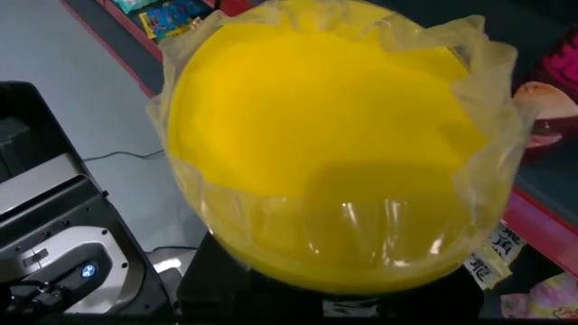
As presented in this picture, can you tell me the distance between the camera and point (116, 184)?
131.3cm

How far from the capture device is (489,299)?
637 millimetres

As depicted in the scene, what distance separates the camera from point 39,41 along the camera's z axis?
5.471 ft

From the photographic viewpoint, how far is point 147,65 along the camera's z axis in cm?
141.4

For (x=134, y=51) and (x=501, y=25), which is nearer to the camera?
(x=501, y=25)

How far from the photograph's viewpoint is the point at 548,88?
0.225 metres

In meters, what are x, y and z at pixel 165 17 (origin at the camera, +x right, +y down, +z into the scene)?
(-0.420, -0.511, 1.031)

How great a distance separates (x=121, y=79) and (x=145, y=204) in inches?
28.14

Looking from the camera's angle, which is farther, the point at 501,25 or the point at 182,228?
the point at 182,228

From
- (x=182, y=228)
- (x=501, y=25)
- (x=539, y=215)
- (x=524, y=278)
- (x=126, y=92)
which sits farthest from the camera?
(x=126, y=92)

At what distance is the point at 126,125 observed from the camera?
143.2 cm

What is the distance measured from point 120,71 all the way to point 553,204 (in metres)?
1.786

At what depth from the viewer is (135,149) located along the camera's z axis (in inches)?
54.30

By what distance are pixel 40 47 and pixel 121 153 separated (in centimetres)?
89.7

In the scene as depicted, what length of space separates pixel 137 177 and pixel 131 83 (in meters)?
0.537

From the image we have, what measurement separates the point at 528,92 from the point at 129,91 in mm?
1642

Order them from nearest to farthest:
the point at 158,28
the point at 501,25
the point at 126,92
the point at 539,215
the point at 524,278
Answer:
the point at 539,215, the point at 501,25, the point at 524,278, the point at 158,28, the point at 126,92

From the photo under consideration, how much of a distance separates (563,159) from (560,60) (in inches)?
5.68

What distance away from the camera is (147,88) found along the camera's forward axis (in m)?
1.435

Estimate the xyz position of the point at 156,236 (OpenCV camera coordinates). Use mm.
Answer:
(-531, 297, 1220)

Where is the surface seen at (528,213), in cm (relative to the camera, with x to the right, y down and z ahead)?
(24.0, 4.9, 29.5)

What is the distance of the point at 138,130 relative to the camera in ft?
4.653
